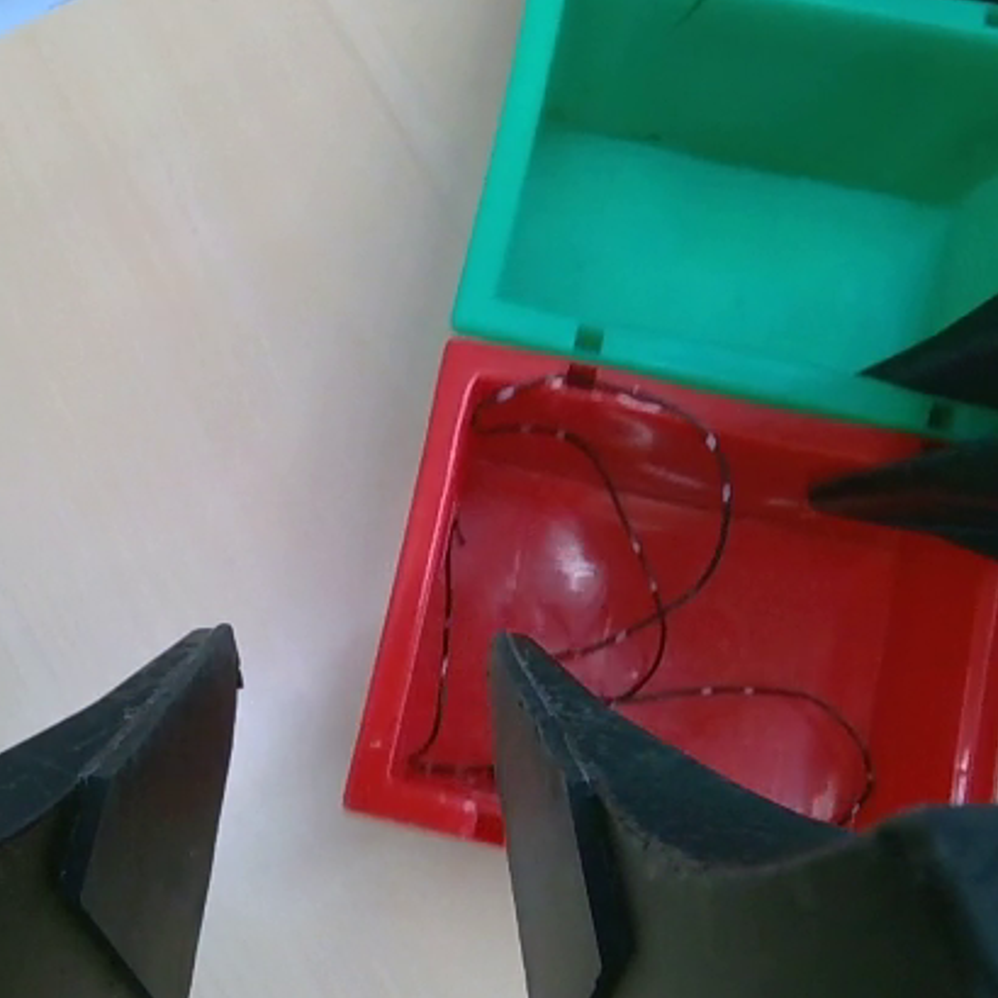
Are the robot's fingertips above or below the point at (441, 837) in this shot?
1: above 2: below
1
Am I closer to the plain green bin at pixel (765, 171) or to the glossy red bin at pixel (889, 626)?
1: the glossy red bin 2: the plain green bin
1
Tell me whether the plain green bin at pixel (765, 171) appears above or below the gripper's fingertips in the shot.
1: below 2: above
2
